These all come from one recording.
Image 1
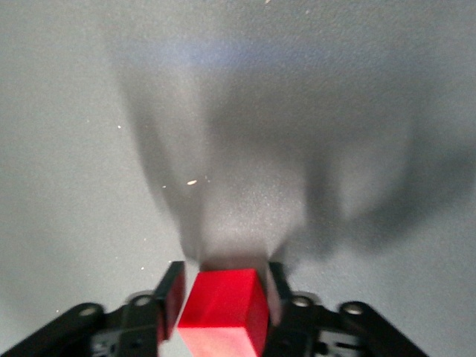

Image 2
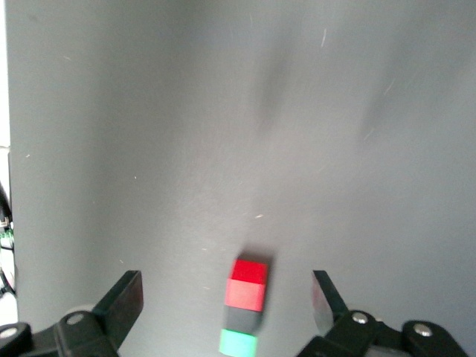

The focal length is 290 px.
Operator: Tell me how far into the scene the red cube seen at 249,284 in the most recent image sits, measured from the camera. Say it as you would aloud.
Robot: Two hundred eighty-eight millimetres.
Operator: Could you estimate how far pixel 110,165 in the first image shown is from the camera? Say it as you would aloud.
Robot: One hundred thirty-eight millimetres.
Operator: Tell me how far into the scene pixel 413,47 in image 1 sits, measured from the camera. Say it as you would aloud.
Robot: Eighty-nine millimetres.
